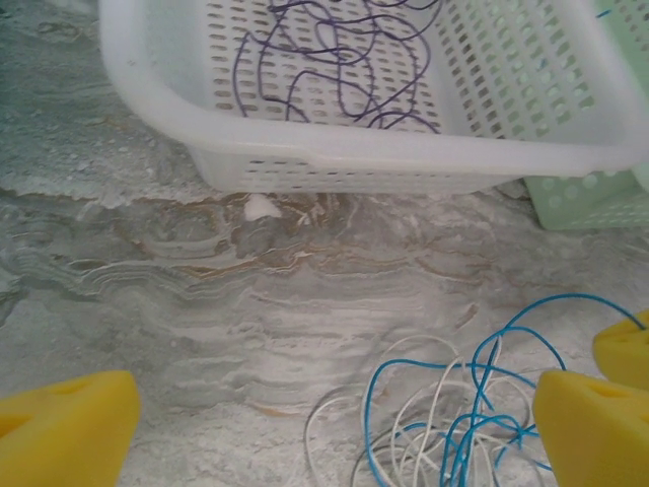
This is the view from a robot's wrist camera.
Say left or right: where is the small white scrap at (260, 207) relative to the gripper in the picture?
left

Horizontally in the photo, is the path from the small white scrap at (260, 207) to the white basket at (532, 93) to the right or to the left?
right

To get to the teal basket at (600, 200), must the small white scrap at (260, 207) move right or left in the picture?
right

Which direction on screen, down or up, brings the small white scrap at (260, 207) to the white basket at (532, 93)?
up

So if the arm pushes the gripper 0.14 m forward, do the fingertips end up past the teal basket at (600, 200) or not?
no

Looking at the frame, which way is the white basket at (532, 93) from the teal basket at (600, 200), up or down?
up

